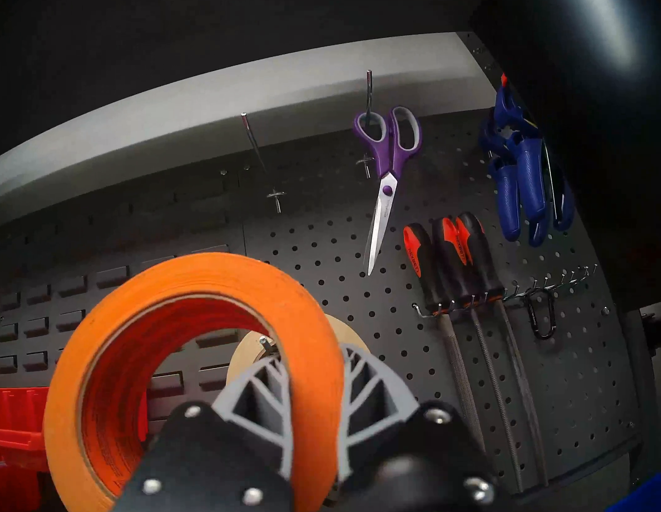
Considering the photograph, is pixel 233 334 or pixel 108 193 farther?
pixel 108 193

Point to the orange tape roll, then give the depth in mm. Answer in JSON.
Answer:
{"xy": [197, 364], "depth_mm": 336}

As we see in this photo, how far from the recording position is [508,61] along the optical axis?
0.288 metres

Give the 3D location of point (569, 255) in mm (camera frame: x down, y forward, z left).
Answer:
(-3, 365, -310)

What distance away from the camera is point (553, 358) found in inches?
12.68

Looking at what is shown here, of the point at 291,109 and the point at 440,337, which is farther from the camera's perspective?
the point at 291,109

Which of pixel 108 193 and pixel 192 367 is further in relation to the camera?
pixel 108 193

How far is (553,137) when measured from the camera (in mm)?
262

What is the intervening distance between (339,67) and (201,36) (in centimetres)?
32.1

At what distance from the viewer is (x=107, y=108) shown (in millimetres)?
645

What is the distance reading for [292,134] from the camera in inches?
23.02

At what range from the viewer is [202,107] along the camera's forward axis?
62.2cm

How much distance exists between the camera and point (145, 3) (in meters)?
0.342

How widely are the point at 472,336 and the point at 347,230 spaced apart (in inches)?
7.66

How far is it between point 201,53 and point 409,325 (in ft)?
1.702

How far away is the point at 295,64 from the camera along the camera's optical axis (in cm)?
65.5

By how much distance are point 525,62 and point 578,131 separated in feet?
0.304

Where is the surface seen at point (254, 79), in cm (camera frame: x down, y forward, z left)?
(-39.4, 64.3, 16.7)
